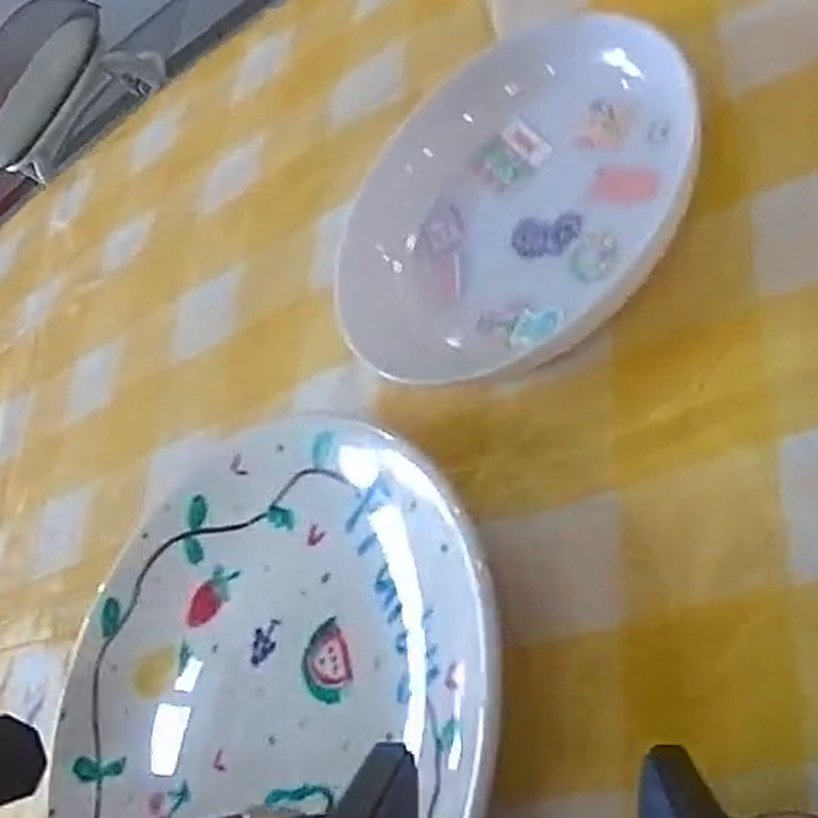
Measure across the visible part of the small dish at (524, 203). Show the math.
Real span ≈ 9.7 cm
Opposite edges: (357, 357), (683, 54)
Apparent span = √((683 - 357)² + (357 - 54)²) = 445 px
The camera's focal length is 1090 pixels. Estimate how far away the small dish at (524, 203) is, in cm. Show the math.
Depth = focal length × real span / apparent span = 1090 × 9.7 / 445 = 23.8 cm
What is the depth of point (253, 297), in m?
0.30
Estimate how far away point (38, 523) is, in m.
0.34
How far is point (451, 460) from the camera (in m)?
0.23
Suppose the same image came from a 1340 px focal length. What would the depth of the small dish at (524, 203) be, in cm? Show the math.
Depth = focal length × real span / apparent span = 1340 × 9.7 / 445 = 29.2 cm
